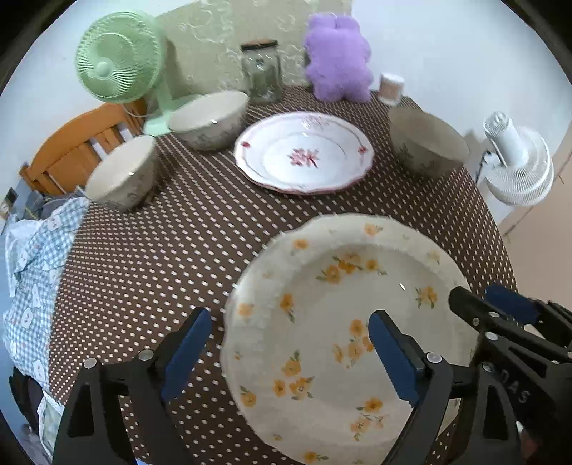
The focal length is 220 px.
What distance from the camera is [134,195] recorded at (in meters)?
0.221

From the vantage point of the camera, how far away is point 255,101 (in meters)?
0.367

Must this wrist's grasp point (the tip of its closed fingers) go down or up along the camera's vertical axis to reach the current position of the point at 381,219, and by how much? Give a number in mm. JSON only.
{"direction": "up", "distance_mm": 61}

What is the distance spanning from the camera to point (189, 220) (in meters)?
0.246

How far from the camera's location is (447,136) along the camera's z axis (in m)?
0.227

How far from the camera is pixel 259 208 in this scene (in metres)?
0.244

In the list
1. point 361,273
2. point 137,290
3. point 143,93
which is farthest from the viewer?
point 143,93

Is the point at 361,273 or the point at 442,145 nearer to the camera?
the point at 361,273

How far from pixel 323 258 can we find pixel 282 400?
11.2 cm

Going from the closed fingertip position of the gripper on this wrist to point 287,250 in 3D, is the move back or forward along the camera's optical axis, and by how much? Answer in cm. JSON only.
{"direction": "forward", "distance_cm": 4.0}

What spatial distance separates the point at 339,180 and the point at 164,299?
0.731ft

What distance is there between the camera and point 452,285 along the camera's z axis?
14.6 cm

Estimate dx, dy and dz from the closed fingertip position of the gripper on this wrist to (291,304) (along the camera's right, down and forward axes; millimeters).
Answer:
(3, 7, 32)

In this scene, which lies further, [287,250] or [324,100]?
[324,100]

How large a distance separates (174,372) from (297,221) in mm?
193

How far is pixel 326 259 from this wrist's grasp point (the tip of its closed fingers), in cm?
5.6

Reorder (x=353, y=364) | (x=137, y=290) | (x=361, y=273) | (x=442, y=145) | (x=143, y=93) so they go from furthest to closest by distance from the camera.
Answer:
(x=143, y=93) → (x=442, y=145) → (x=137, y=290) → (x=361, y=273) → (x=353, y=364)

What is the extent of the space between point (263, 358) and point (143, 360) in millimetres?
90

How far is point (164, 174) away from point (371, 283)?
0.326 metres

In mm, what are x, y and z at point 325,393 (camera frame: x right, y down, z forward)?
(29, 112, 143)

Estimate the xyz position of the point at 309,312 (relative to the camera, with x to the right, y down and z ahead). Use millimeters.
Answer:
(16, 50, 167)

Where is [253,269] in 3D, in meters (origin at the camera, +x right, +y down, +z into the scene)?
(-0.027, 0.016, 0.168)

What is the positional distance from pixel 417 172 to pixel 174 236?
1.030 feet

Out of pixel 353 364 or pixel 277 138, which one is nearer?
pixel 353 364

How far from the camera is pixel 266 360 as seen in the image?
0.138m

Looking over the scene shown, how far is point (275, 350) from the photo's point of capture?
0.476 ft

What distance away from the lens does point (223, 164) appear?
11.37 inches
